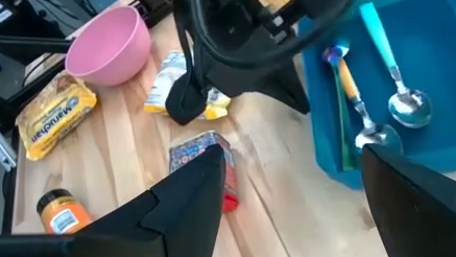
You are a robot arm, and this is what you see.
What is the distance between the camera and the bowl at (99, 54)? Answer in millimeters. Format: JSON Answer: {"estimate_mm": 600}
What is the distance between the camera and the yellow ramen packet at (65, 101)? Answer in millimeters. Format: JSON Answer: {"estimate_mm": 563}
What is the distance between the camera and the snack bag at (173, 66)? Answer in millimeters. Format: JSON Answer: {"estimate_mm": 474}
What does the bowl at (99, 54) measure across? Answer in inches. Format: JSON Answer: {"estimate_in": 5.2}
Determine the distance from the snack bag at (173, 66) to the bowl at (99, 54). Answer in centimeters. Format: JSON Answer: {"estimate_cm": 21.2}
